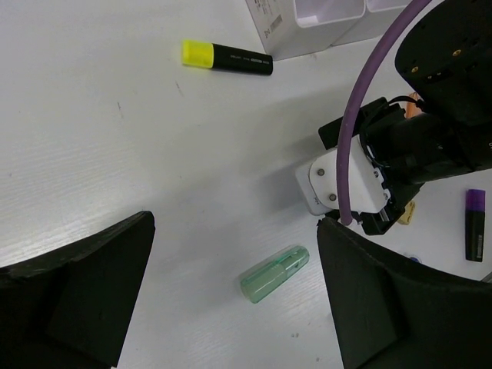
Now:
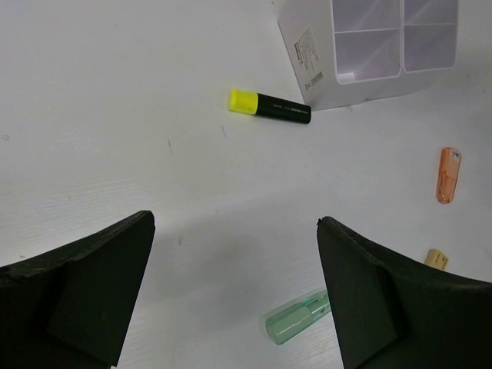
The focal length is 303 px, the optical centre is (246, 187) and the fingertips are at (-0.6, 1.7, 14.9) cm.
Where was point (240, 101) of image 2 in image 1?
[194, 54]
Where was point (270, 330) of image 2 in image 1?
[245, 291]
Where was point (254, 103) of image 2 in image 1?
[210, 55]
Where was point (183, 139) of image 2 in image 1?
[134, 101]
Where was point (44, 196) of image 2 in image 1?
out of view
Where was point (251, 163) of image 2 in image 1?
[211, 122]
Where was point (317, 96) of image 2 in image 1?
[278, 43]
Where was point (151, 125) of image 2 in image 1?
[96, 87]
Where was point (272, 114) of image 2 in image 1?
[230, 67]
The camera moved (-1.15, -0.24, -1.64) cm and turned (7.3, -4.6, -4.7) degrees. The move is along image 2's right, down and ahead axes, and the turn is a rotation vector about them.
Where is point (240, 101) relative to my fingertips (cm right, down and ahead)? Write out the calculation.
In image 1: (194, 54)
Lens distortion: small
Without the rotation = (194, 54) rotated by (-7.3, 4.6, 4.7) degrees = (229, 96)
Parallax in x = 229 - 240 = -11 px
Pixels from centre = 229 - 246 = -17 px
Depth = (focal length × move right - pixels from centre × move ahead) / parallax = (303 × (-1.15) - (-17) × (-1.64)) / (-11) = (-348.45 - 27.88) / (-11) = -376.33 / (-11) = 34.2 cm
Right of the camera = (x - centre x) × depth / focal length = (240 - 246) × 34.2 / 303 = -0.7 cm
Down from the camera = (y - centre y) × depth / focal length = (101 - 187) × 34.2 / 303 = -9.7 cm
From the fingertips = (right, down, depth) - fingertips = (-0.7, -9.7, 34.2) - (-0.6, 1.7, 14.9) = (-0.1, -11.4, 19.3) cm
Between the fingers? no
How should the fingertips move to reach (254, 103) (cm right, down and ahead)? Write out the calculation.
In image 1: (210, 55)
Lens distortion: small
Without the rotation = (210, 55) rotated by (-7.3, 4.6, 4.7) degrees = (244, 98)
Parallax in x = 244 - 254 = -10 px
Pixels from centre = 244 - 246 = -2 px
Depth = (focal length × move right - pixels from centre × move ahead) / parallax = (303 × (-1.15) - (-2) × (-1.64)) / (-10) = (-348.45 - 3.28) / (-10) = -351.73 / (-10) = 35.2 cm
Right of the camera = (x - centre x) × depth / focal length = (254 - 246) × 35.2 / 303 = 0.9 cm
Down from the camera = (y - centre y) × depth / focal length = (103 - 187) × 35.2 / 303 = -9.8 cm
From the fingertips = (right, down, depth) - fingertips = (0.9, -9.8, 35.2) - (-0.6, 1.7, 14.9) = (1.5, -11.5, 20.3) cm
Between the fingers? no
